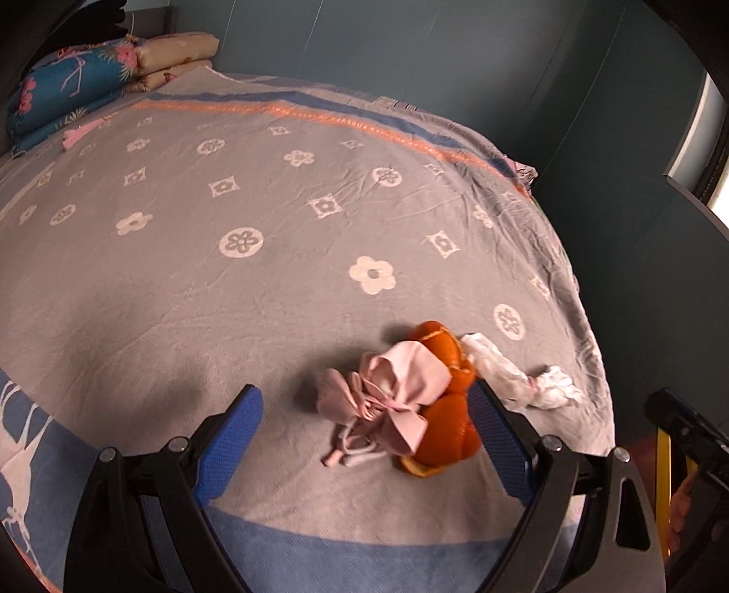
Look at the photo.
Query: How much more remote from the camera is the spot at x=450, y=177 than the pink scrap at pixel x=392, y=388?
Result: approximately 27.2 cm
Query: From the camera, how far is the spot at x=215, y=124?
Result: approximately 38.3 cm
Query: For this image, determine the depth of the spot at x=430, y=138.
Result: approximately 54.7 cm
